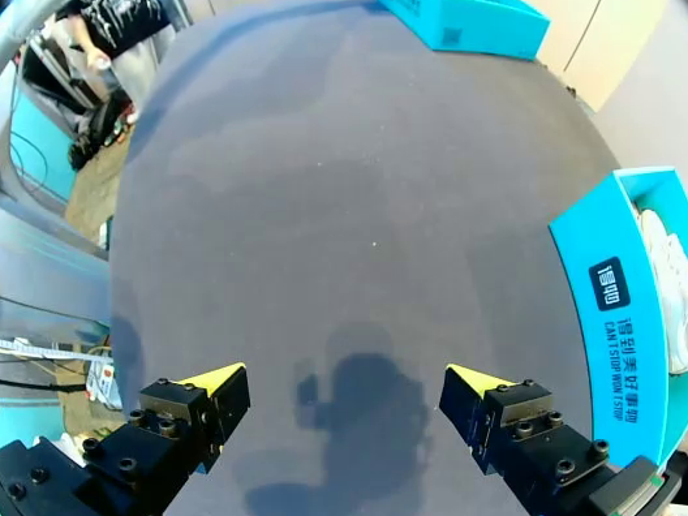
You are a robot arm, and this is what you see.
Input: How much distance separates the camera from the spot at column 233, row 94?
Output: It's roughly 40.5 cm from the lens.
Input: How distant is the spot at column 233, row 94 from the spot at column 309, row 243?
Output: Looks like 33.8 cm.
Input: Which of the two, the spot at column 309, row 243 or the spot at column 280, row 38, is further from the camera?
Output: I'd go with the spot at column 280, row 38.
